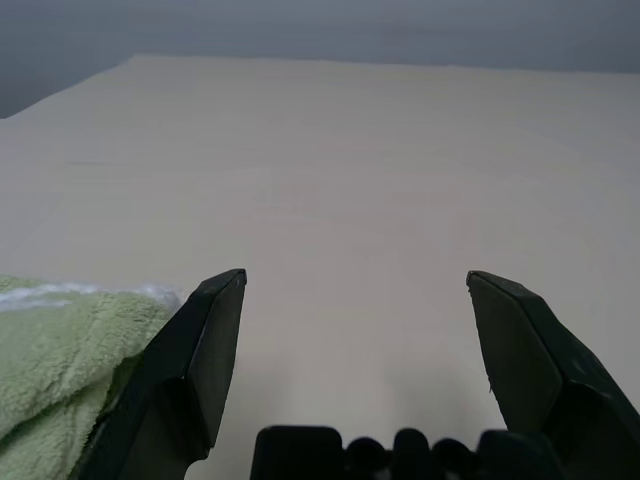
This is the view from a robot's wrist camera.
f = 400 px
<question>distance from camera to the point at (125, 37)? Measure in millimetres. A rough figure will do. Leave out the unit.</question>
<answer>736</answer>
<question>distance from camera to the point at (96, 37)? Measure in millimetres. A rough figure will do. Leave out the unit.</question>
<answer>746</answer>
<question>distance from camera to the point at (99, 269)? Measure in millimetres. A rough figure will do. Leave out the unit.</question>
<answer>235</answer>
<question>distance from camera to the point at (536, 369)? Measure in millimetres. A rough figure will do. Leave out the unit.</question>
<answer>81</answer>
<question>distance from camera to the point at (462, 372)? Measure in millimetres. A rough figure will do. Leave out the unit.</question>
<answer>186</answer>
